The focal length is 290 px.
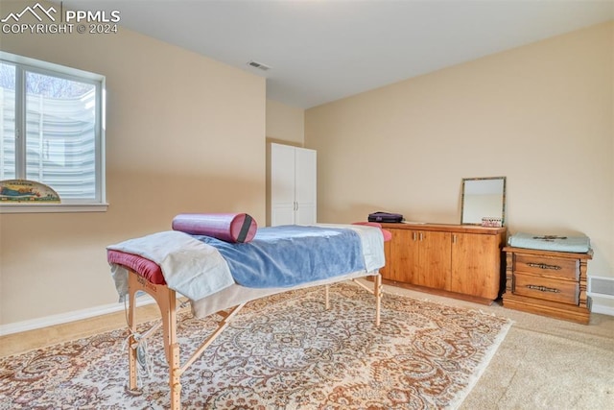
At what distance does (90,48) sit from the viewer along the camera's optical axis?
258 centimetres

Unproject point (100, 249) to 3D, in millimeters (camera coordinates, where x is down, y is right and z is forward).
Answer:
(402, -1884, 2658)

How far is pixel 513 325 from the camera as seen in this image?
7.77 feet

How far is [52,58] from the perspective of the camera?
2.40 metres

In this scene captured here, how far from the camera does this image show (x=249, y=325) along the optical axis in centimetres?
232

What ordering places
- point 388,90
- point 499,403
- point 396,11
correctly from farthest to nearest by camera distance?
point 388,90
point 396,11
point 499,403

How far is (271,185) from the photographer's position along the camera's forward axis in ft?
13.6

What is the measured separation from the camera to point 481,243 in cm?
293

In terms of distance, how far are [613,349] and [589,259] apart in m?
0.72

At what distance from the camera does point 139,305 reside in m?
2.92

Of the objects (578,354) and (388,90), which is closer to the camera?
(578,354)

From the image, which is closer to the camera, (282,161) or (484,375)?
(484,375)

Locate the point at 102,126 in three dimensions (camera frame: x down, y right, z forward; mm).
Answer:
(-724, -1886, 2686)

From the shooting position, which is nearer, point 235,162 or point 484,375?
point 484,375

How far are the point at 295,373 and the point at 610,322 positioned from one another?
271 centimetres

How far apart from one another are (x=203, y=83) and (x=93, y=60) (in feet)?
3.35

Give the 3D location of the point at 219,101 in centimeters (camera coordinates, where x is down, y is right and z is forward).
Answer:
(-122, -103, 342)

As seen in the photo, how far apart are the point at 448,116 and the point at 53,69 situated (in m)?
4.05

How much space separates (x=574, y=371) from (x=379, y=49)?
121 inches

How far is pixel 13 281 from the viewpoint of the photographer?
2.28 meters

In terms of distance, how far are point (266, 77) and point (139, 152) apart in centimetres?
187

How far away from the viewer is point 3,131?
7.54 feet

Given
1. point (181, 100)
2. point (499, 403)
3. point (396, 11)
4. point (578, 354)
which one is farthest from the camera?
point (181, 100)
